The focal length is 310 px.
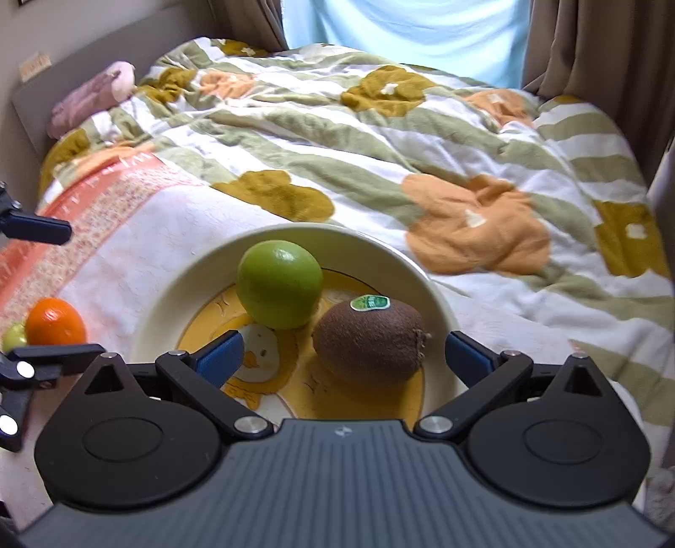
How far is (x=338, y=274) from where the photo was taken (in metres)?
0.221

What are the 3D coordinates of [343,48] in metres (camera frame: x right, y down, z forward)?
(0.008, -0.776, 0.973)

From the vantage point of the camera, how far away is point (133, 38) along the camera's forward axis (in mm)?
902

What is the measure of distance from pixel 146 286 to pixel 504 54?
4.434 ft

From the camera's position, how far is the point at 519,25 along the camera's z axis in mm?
799

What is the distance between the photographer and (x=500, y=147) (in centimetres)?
57.5

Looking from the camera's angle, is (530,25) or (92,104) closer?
(530,25)

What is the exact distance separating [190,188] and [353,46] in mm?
1278

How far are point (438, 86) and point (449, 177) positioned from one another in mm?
317

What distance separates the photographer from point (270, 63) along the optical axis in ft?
3.570

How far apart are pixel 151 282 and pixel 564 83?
1.104m

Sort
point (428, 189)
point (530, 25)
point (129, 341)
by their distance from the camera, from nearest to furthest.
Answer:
point (129, 341)
point (428, 189)
point (530, 25)

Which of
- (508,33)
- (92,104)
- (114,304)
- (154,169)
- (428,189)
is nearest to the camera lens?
(114,304)

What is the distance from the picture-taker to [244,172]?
25.58 inches

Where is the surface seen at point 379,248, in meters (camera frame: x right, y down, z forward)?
(0.024, -0.007, 0.200)

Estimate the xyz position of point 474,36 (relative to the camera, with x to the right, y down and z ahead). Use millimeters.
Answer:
(531, -886, 937)

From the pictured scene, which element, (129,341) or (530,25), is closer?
(129,341)

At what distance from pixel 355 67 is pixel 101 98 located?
921 mm

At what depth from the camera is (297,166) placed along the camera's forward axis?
2.069ft

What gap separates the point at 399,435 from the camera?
54mm

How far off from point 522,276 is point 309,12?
150.9cm

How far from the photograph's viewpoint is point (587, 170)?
0.576 metres

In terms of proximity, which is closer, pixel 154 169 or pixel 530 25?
pixel 154 169
